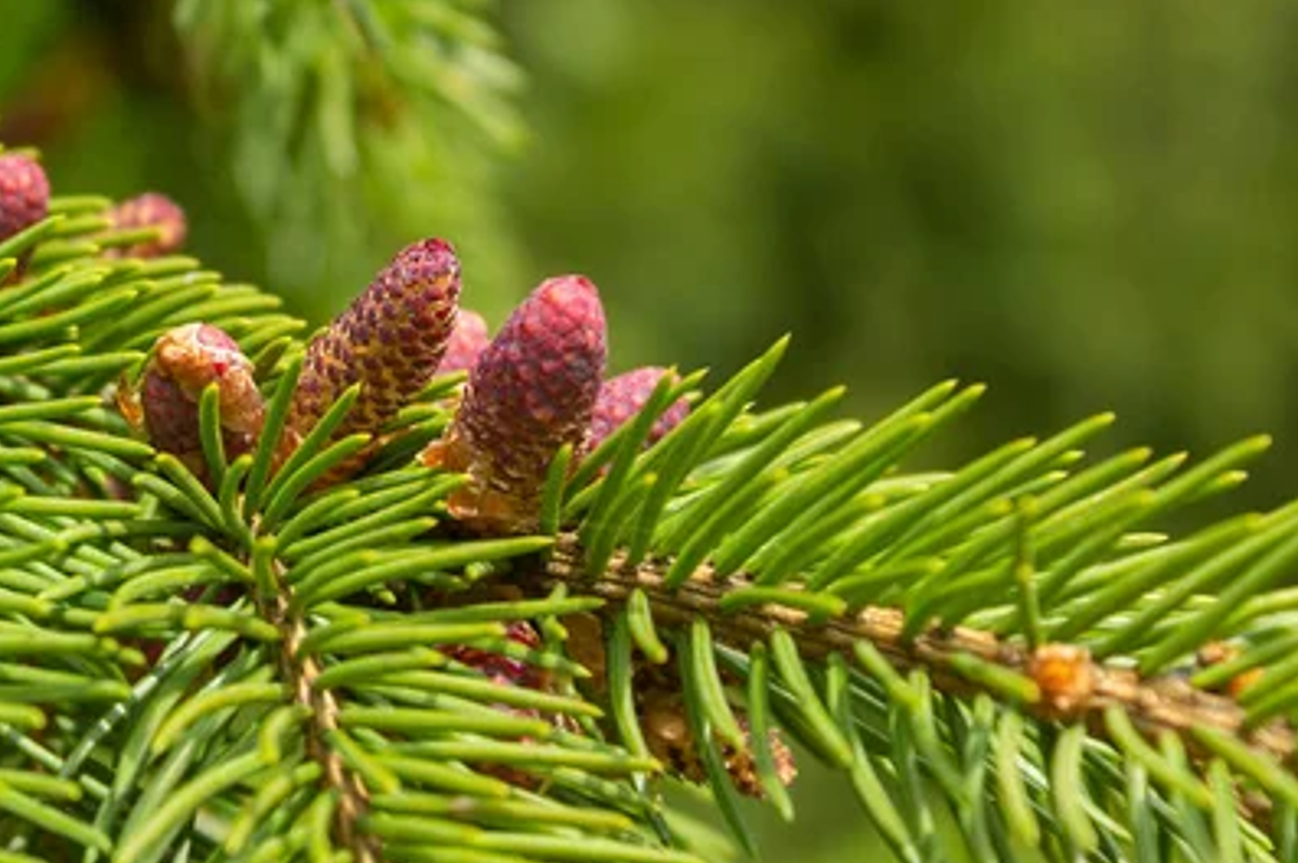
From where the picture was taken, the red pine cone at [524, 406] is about 9 inches away.
